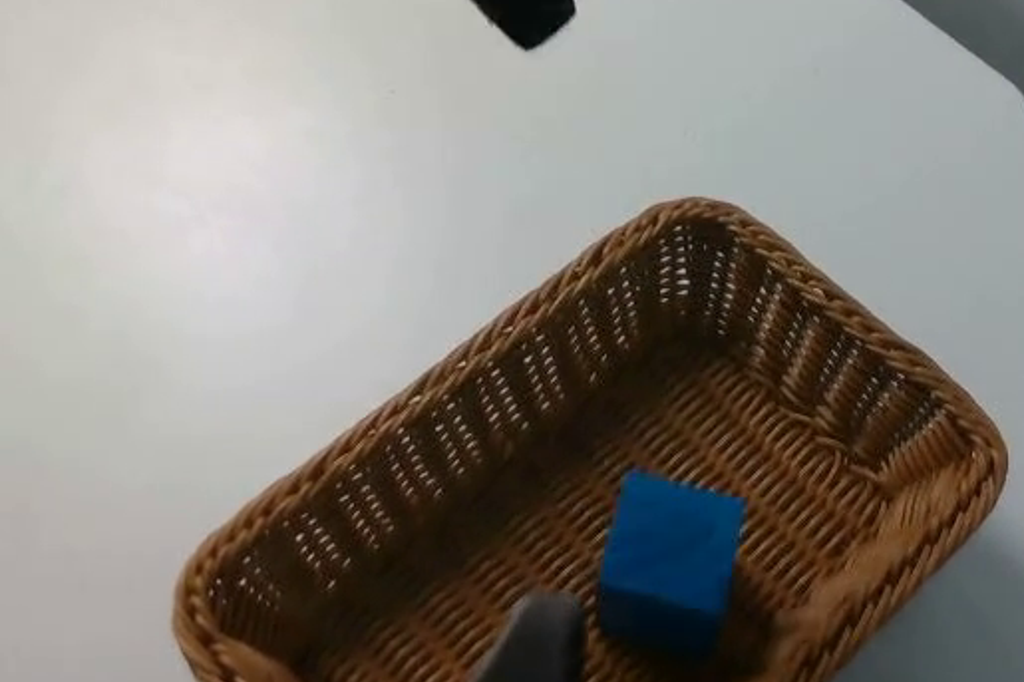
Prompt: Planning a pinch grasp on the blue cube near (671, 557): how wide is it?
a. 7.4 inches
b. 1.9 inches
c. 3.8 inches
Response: b.

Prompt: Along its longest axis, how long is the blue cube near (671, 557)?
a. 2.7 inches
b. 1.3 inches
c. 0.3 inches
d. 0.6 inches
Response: a.

